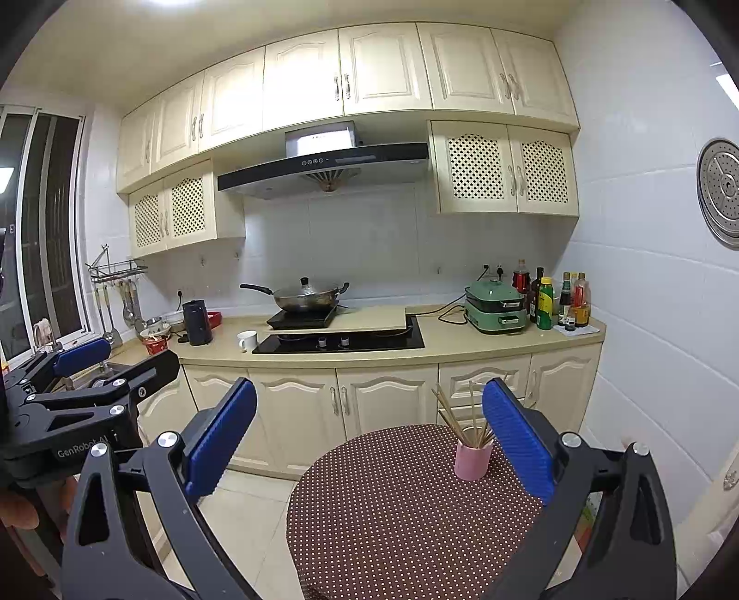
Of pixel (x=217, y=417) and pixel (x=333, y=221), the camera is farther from pixel (x=333, y=221).
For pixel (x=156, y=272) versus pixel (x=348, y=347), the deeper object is pixel (x=156, y=272).
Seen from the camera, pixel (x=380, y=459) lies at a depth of 63.5 centimeters.
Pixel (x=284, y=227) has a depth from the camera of 153.7 centimeters.
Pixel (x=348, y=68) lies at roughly 91.4 centimeters from the camera.
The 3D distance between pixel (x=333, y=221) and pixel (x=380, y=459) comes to 122.8 centimeters.
